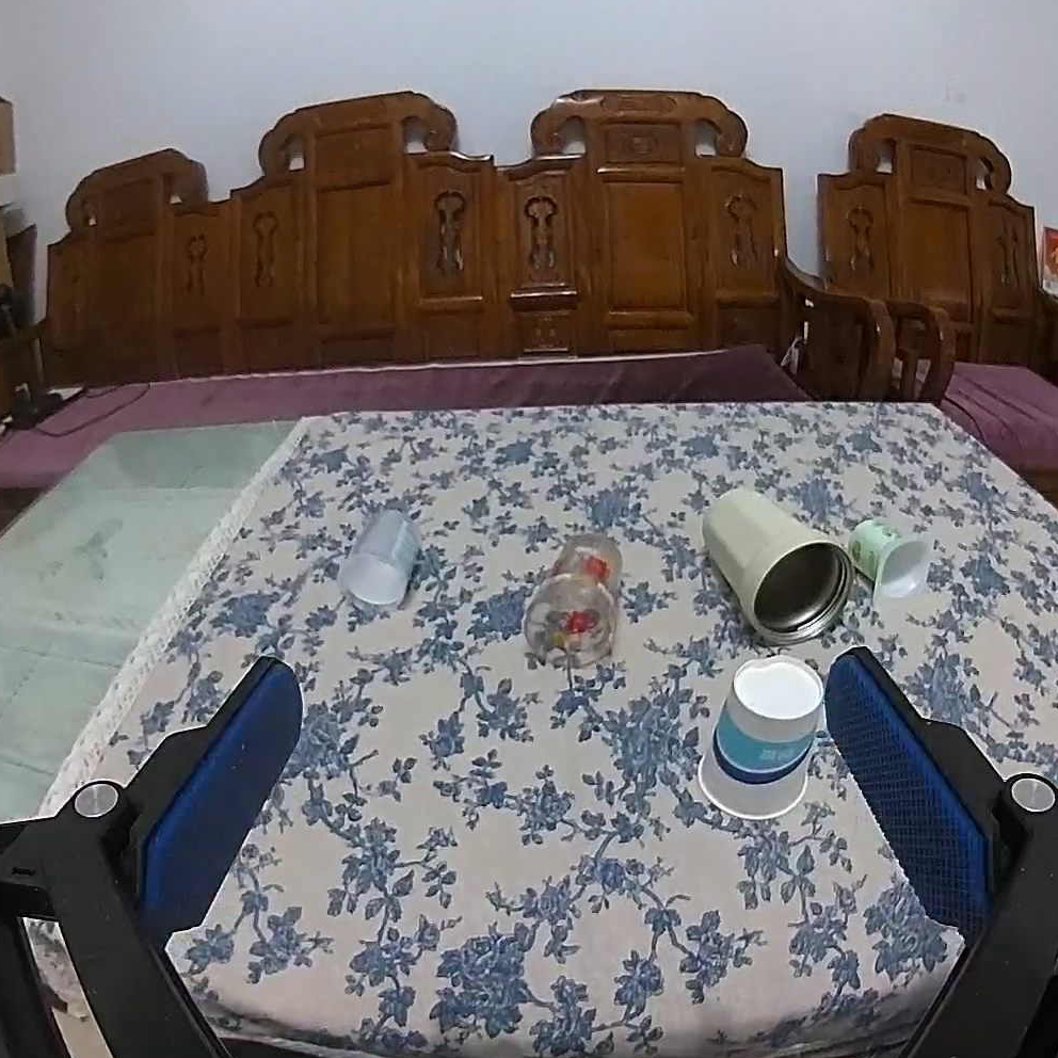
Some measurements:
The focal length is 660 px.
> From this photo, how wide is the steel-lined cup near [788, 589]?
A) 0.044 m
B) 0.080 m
B
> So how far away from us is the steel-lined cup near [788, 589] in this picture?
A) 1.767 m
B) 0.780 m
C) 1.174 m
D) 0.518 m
D
